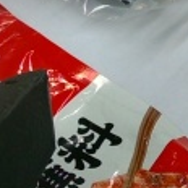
### How far apart are the surface at (114, 172) and the surface at (13, 187) in real space, point to point?
73 millimeters

### how about the surface at (114, 52), is it farther than 450 millimeters from the camera
Return a boolean.
False

### Which of the surface at (83, 167) and the surface at (13, 187) is the camera farther from?
The surface at (83, 167)

### nearer the camera? the surface at (60, 94) or the surface at (114, 172)
The surface at (114, 172)

### What's the distance from my viewpoint to the surface at (183, 127)?
169 millimeters

### From this vantage point, how far off is the surface at (73, 112)?
180 millimeters

### Distance between the surface at (183, 127) and the surface at (83, 167) please
52 millimeters

